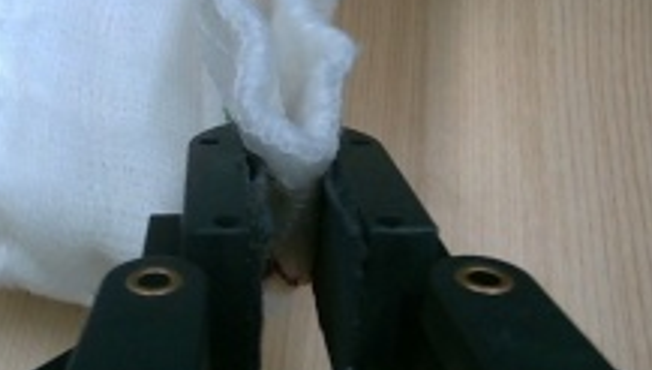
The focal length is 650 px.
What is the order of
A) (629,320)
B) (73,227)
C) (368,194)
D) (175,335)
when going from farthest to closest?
(629,320)
(73,227)
(368,194)
(175,335)

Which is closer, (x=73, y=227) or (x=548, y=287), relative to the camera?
(x=73, y=227)

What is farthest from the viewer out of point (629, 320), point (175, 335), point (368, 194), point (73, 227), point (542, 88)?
point (542, 88)

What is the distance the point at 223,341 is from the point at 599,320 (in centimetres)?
9.3

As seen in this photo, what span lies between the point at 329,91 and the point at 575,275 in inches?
3.03

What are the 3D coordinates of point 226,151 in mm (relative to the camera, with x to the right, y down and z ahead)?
(-15, -5, 94)

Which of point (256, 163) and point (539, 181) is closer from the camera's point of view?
point (256, 163)

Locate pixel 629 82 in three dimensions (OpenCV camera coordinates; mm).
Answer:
(74, -25, 172)

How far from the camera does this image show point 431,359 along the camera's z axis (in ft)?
0.264

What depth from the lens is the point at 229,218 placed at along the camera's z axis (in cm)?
7.8

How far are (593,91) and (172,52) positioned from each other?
4.07 inches

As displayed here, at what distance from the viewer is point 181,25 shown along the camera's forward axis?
0.453ft

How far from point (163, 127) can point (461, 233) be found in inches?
2.74

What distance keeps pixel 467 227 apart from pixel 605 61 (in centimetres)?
6.1

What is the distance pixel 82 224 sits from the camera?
0.109 m

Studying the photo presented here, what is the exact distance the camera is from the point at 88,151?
115 millimetres

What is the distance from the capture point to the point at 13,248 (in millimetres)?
112

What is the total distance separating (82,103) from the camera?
0.121m

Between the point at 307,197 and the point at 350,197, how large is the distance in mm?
13

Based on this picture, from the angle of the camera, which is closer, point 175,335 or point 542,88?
point 175,335

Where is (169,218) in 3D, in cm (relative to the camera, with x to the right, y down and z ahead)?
(-2.2, 0.5, 8.9)

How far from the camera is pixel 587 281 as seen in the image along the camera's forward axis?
5.74 inches

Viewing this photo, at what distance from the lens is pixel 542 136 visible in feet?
0.533
